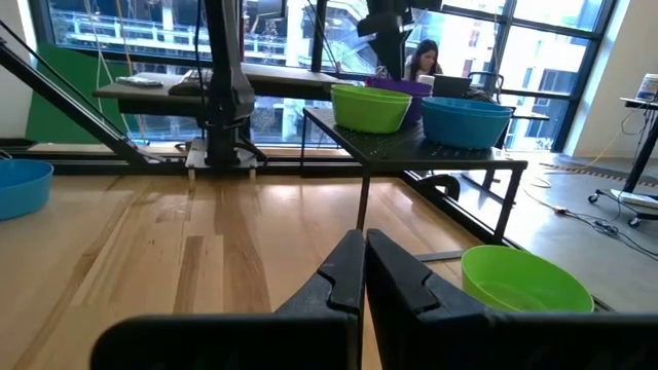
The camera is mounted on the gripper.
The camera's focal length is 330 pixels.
Of point (28, 27) and point (567, 145), the more remote from the camera is point (567, 145).
When point (465, 324) and point (248, 260) are compared by distance to the camera, the closer is point (465, 324).
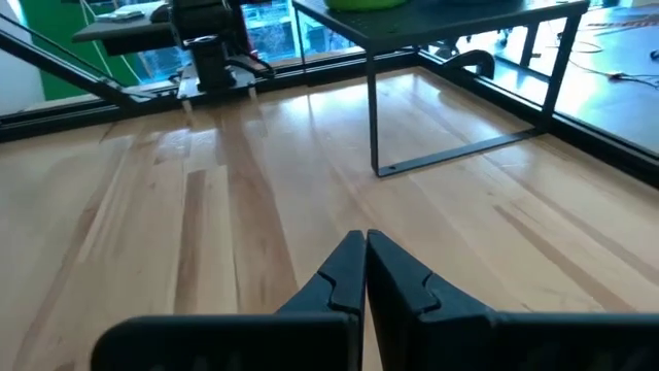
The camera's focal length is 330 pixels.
Of point (532, 206) and point (431, 291), the more remote from the camera is point (532, 206).
When point (478, 326) and point (67, 336) are compared by distance to the camera, the closer is point (478, 326).
